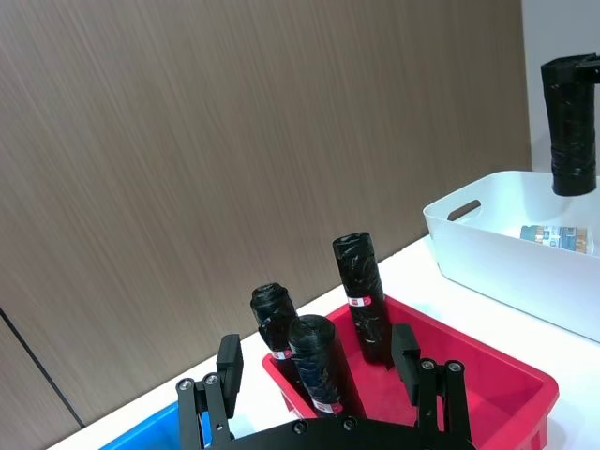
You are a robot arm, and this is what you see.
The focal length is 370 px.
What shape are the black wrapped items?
They are roughly cylindrical.
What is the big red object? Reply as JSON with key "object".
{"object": "open plastic bin"}
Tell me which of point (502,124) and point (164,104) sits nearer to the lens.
point (164,104)
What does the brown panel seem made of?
Wood or wood-effect laminate
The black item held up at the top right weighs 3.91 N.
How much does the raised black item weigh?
3.91 N
